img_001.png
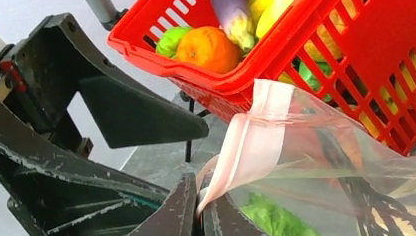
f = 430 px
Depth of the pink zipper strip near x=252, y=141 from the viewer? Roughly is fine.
about 148 mm
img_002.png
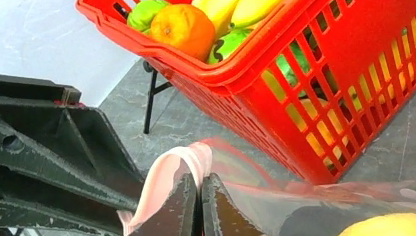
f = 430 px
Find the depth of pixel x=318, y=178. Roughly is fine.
about 442 mm
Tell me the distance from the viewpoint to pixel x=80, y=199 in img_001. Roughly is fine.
about 225 mm
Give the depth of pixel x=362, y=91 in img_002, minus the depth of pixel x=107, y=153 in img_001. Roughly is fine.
-455 mm
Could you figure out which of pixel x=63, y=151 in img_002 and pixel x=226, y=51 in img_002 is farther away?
pixel x=226, y=51 in img_002
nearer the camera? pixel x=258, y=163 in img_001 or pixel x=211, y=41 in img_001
pixel x=258, y=163 in img_001
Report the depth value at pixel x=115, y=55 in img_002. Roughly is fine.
about 915 mm
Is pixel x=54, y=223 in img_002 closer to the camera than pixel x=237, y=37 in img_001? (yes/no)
yes
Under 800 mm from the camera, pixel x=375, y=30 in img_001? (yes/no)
yes
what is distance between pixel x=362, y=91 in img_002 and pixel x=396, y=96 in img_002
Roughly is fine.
about 71 mm
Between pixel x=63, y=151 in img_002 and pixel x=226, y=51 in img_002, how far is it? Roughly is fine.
about 244 mm
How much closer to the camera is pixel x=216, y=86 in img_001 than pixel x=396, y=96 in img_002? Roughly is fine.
162 mm
